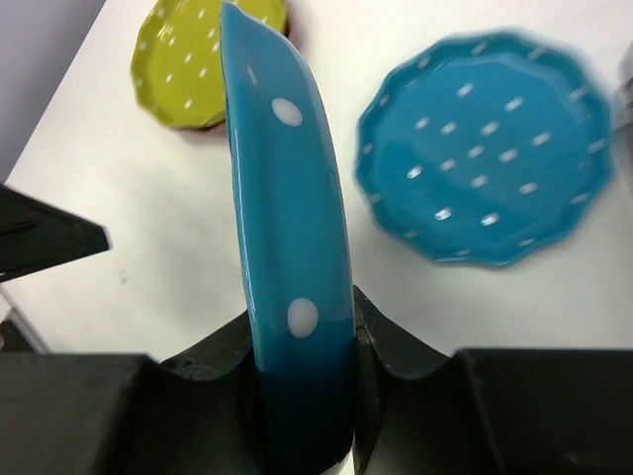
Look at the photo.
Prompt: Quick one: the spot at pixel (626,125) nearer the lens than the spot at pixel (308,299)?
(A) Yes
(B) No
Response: B

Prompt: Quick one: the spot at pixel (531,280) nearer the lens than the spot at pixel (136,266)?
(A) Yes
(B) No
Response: A

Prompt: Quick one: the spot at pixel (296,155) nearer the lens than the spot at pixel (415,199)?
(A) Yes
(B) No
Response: A

